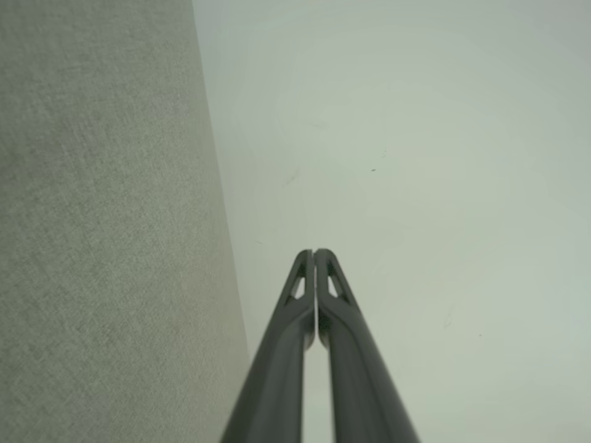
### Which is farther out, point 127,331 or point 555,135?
Point 555,135

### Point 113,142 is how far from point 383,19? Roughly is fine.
About 440 mm

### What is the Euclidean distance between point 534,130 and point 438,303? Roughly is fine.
About 391 mm

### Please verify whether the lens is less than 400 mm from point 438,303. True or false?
False

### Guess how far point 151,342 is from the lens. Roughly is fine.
About 210 mm

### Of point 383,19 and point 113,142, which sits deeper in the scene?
Point 383,19

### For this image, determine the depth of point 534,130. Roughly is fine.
About 467 mm

